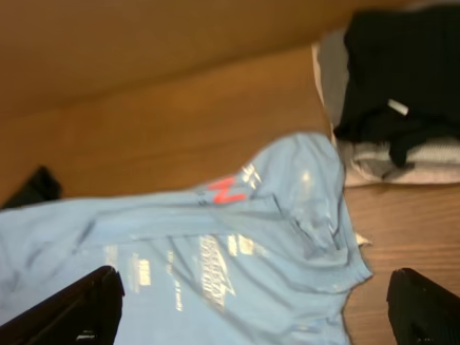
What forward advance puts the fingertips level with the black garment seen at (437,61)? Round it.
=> The black garment seen at (437,61) is 14 in ahead.
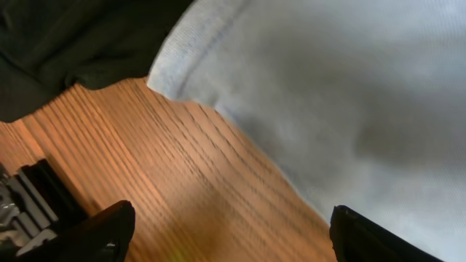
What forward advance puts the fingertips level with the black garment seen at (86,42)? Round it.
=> The black garment seen at (86,42) is 3 in ahead.
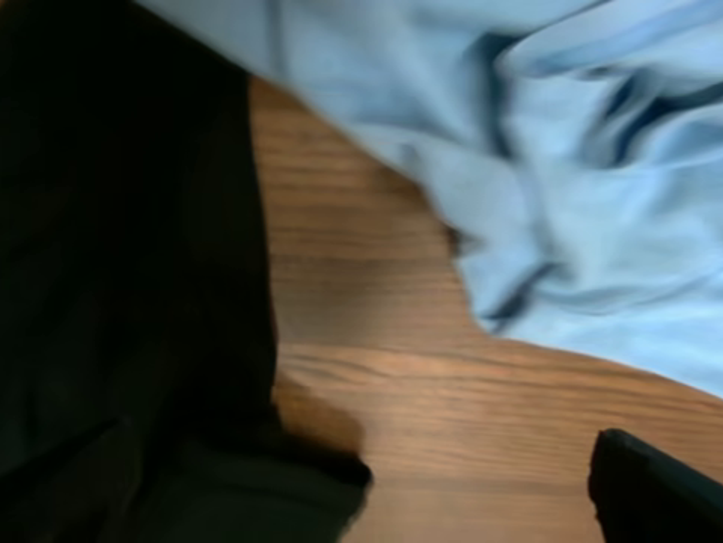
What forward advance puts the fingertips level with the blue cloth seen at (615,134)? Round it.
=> The blue cloth seen at (615,134) is 5 in ahead.
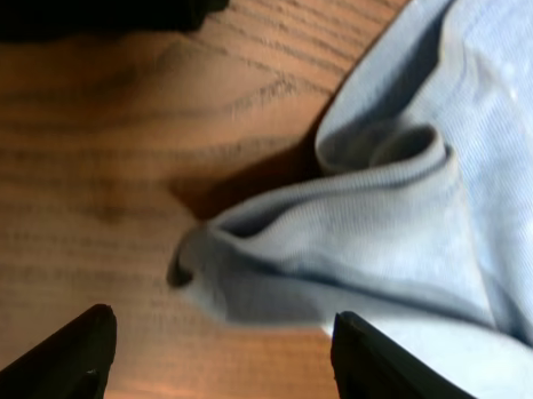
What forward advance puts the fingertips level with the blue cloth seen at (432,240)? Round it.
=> The blue cloth seen at (432,240) is 1 in ahead.
